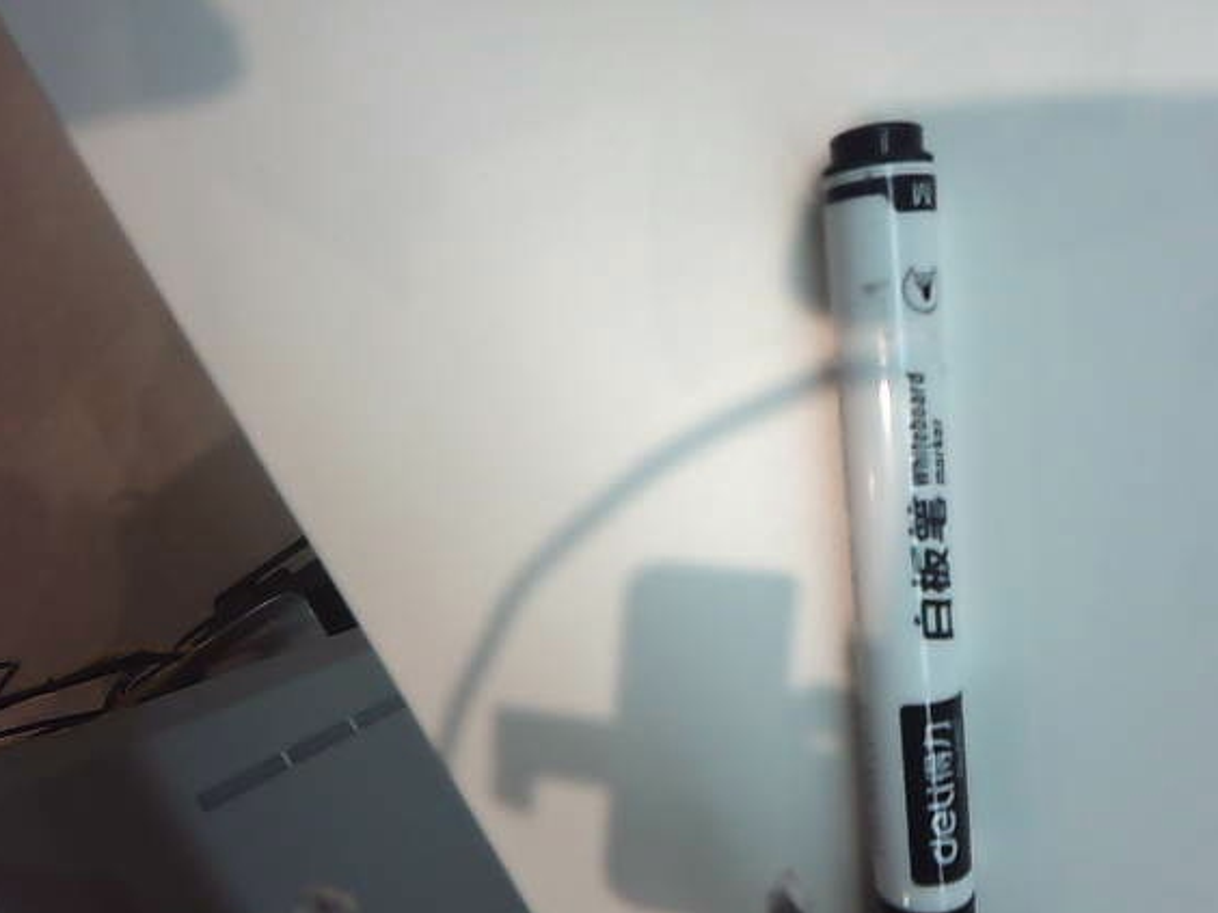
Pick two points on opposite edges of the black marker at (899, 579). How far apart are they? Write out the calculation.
Physical span ≈ 1.4 cm
Edges: (851, 582), (953, 577)
Apparent span = √((953 - 851)² + (582 - 577)²) = 102 px
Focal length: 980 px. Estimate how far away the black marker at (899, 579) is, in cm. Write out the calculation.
Distance from the camera = focal length × physical span / apparent span = 980 × 1.4 / 102 = 13.5 cm
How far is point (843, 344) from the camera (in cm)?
14.1
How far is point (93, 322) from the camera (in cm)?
122.7
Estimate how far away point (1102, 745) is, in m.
0.15
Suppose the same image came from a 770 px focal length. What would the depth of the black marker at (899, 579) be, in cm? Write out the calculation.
Distance from the camera = focal length × physical span / apparent span = 770 × 1.4 / 102 = 10.6 cm
